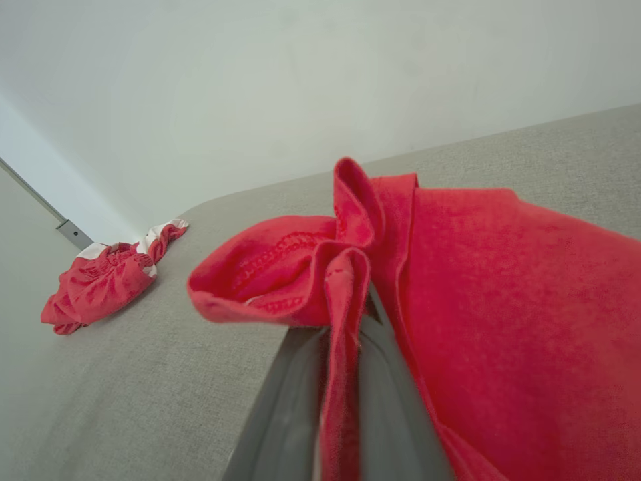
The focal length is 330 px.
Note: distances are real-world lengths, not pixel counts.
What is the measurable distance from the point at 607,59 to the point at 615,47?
0.015m

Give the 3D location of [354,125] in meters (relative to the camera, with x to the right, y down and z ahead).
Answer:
(0.062, -0.202, 0.592)

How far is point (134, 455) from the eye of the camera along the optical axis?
228 millimetres

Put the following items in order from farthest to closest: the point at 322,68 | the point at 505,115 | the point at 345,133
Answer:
the point at 345,133
the point at 322,68
the point at 505,115

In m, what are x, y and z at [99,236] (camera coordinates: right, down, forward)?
(-0.780, -0.011, 1.224)

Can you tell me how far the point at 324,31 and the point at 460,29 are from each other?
19.9 cm

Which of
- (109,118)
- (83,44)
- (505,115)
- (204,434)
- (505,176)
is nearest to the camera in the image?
(204,434)

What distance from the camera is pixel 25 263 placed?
0.997 metres

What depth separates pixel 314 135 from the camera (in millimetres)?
639

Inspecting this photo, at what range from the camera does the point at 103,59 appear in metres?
0.735

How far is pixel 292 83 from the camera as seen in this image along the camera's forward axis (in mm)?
590

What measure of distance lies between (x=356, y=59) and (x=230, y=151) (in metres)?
0.353

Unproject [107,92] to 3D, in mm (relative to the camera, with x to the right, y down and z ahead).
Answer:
(-477, -331, 794)

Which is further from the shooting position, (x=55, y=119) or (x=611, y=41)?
(x=55, y=119)

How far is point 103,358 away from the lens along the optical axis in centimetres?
34.7

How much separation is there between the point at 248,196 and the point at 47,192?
96.5 cm

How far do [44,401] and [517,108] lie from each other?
699 mm

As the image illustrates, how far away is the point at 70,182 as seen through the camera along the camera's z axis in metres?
1.125

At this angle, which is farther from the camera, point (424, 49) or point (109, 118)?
point (109, 118)

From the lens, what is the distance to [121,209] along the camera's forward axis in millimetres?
1109

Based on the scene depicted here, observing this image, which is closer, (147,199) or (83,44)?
(83,44)

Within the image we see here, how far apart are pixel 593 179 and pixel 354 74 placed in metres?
0.419

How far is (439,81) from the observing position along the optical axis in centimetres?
48.8
